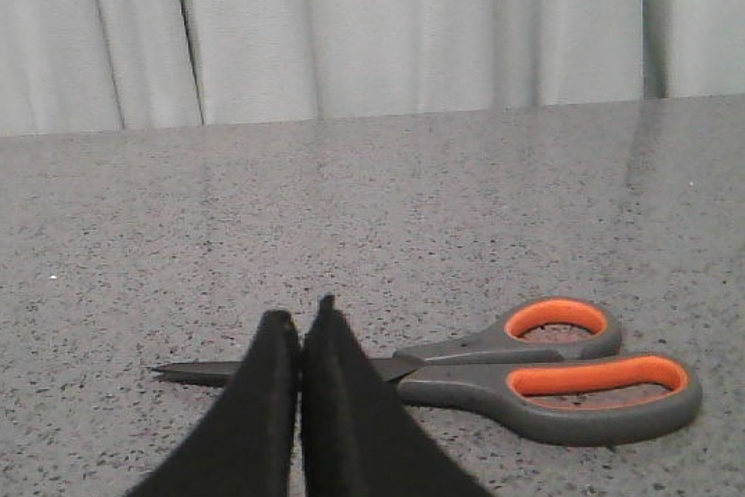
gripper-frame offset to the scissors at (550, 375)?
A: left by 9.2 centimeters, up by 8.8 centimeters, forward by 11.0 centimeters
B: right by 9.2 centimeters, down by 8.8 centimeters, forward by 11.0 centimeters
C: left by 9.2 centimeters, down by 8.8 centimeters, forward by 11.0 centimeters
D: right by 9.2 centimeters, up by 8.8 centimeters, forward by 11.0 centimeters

B

